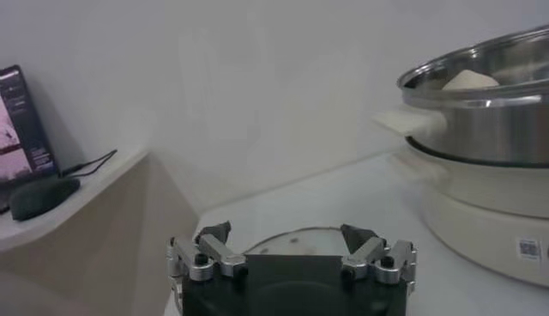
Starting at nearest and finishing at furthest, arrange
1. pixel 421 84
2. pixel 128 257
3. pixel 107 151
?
pixel 421 84 → pixel 107 151 → pixel 128 257

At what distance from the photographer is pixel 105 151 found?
0.666m

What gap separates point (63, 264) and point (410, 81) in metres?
0.934

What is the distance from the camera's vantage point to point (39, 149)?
606 millimetres

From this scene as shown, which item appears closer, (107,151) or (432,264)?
(432,264)

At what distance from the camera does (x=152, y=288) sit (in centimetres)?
79.4

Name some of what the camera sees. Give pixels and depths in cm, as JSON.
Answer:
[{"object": "steamer", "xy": [489, 112], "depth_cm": 23.9}]

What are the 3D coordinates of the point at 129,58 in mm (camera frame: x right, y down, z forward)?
(-315, -214, 601)

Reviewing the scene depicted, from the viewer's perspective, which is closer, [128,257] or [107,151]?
[107,151]

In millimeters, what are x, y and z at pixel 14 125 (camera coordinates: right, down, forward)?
(-562, -71, 600)

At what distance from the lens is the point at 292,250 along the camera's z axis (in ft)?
1.453

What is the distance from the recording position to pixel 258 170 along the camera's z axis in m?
0.690

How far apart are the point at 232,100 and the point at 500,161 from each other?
503mm

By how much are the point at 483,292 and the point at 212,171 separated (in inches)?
21.79

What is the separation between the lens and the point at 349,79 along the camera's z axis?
2.045 ft

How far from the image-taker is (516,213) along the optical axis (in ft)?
0.870

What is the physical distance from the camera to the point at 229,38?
592 millimetres

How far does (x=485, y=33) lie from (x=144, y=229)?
0.920m
